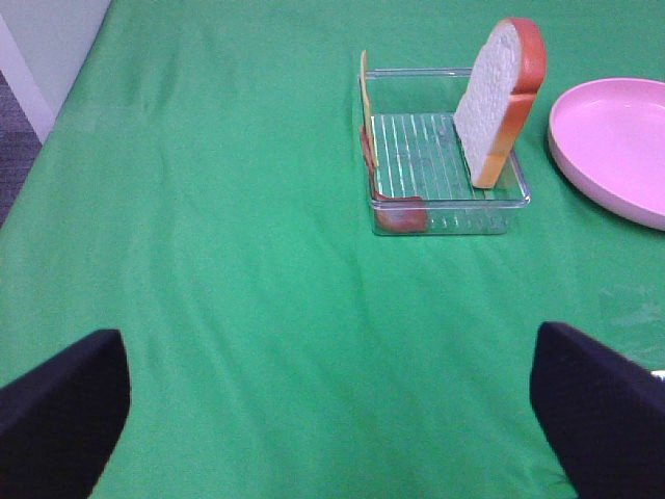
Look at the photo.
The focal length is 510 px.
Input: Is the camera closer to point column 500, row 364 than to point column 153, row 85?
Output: yes
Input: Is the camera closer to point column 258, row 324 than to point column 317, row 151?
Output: yes
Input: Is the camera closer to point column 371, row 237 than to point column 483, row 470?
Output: no
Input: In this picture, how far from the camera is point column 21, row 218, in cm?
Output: 46.8 cm
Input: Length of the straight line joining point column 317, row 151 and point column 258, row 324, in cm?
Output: 20.6 cm
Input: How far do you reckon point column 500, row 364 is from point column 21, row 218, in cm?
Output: 42.9 cm
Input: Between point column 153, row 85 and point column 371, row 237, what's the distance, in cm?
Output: 33.0 cm
